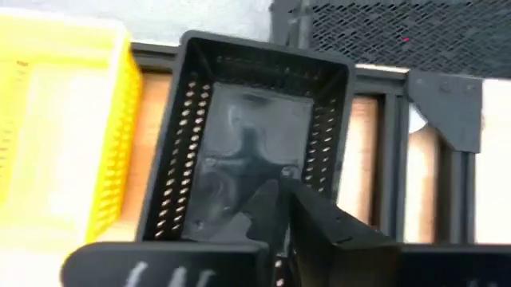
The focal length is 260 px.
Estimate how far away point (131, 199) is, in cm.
21.3
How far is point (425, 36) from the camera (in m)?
0.493
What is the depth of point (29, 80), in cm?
21.1
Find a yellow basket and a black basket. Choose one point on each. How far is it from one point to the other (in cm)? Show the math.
Yellow basket: at (72, 76), depth ≈ 21.3 cm
Black basket: at (254, 124), depth ≈ 20.9 cm
Difference in the image plane ≈ 15.6 cm
Depth difference = 21.3 − 20.9 = 0.4 cm
Total distance = √(difference in the image plane² + depth difference²) = √(15.6² + 0.4²) = 15.6 cm
